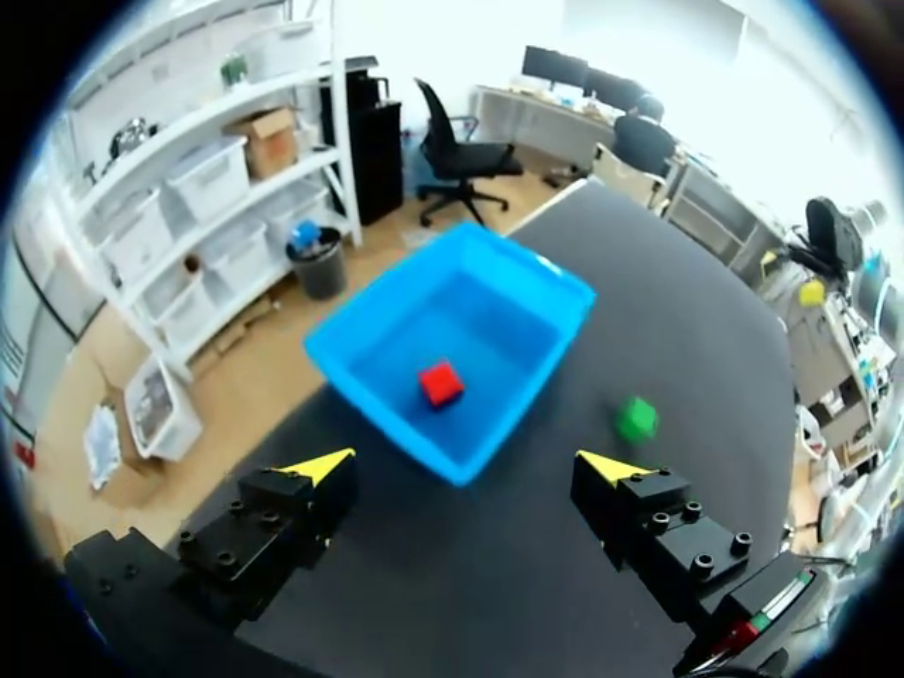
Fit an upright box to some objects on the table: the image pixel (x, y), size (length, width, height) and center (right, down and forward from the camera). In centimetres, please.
- green cube: [637, 421]; [4.0, 3.5, 2.9]; [18.8, 8.5, 25.7] cm

